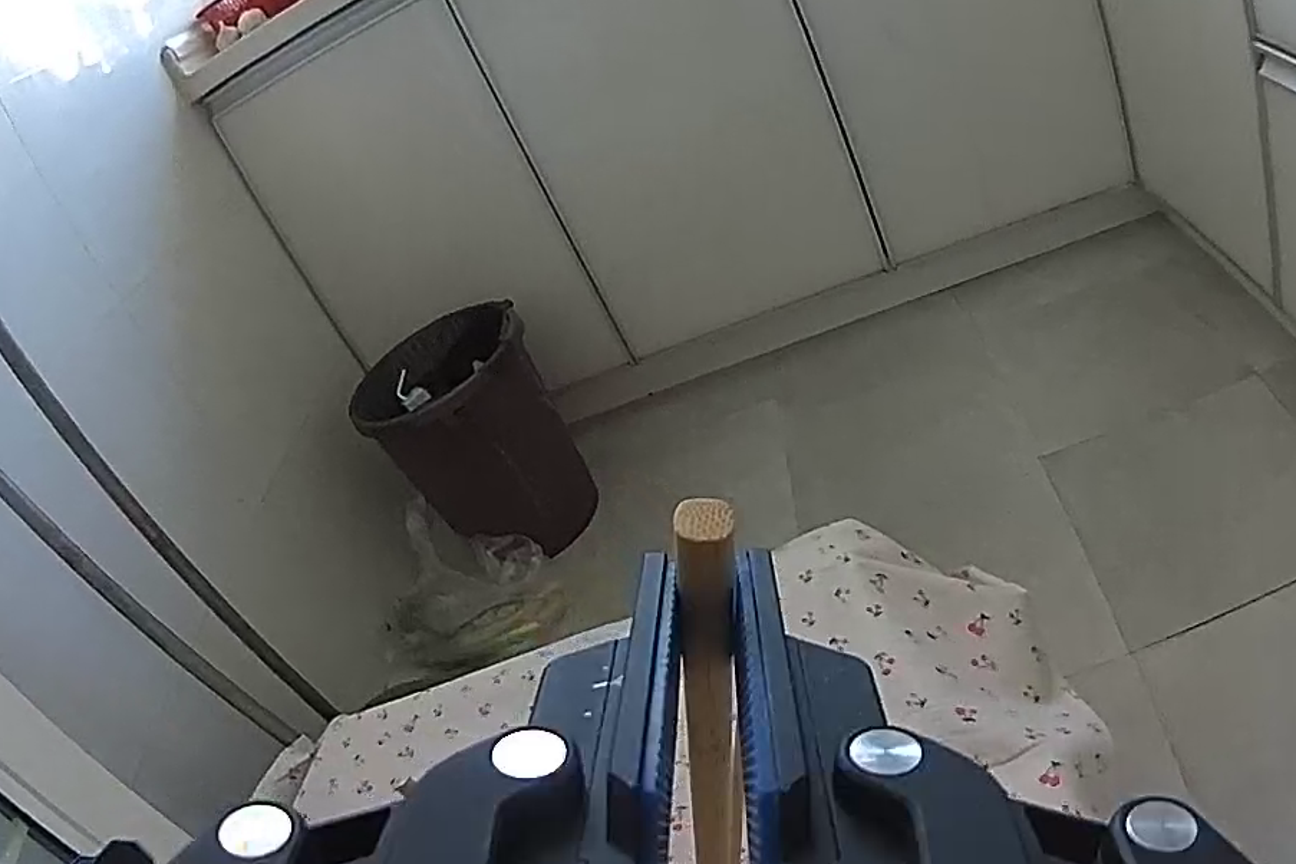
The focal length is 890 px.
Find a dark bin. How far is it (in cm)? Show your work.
Pixel: (488, 449)
Edges: (407, 477), (556, 409)
Apparent size = √((556 − 407)² + (477 − 409)²) = 164 px
Actual size ≈ 21.2 cm
Depth = focal length × actual size ÷ apparent size = 890 × 21.2 ÷ 164 = 115.0 cm
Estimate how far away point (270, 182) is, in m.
1.142
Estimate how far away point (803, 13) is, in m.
1.053
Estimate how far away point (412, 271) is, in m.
1.225
